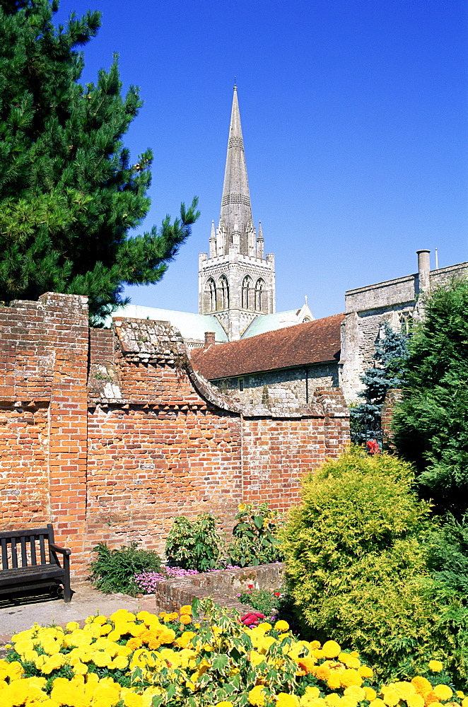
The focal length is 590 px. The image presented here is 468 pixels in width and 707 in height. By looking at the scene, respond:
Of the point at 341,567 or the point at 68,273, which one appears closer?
the point at 341,567

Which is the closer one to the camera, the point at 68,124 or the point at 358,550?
the point at 358,550

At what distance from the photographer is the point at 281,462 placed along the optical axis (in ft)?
32.1

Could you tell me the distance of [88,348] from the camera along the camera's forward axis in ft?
25.8

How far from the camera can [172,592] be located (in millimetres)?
6117

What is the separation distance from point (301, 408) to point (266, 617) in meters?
4.62

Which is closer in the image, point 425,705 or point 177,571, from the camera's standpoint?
point 425,705

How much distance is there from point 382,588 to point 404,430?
5.04 ft

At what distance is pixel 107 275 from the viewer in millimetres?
11867

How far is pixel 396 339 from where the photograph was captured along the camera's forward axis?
22.2m

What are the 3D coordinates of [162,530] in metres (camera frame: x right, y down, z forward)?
(-1.01, 2.52, 8.44)

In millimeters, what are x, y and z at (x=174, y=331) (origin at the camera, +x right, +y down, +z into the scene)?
(-897, -334, 8906)

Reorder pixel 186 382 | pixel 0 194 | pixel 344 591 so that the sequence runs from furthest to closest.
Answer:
pixel 0 194 → pixel 186 382 → pixel 344 591

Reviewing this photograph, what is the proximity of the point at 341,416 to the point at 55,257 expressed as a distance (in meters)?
5.97

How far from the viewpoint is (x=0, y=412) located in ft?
23.7

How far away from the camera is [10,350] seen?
7.22m

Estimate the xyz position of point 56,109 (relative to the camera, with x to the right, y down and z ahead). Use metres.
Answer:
(-3.72, -5.09, 12.41)

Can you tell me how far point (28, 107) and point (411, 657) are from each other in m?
11.0

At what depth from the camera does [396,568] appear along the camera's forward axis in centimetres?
462

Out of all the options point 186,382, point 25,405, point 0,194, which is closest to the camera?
point 25,405

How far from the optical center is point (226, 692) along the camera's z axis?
11.5ft

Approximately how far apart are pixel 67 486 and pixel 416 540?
14.7 ft

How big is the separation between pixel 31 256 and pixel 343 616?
332 inches
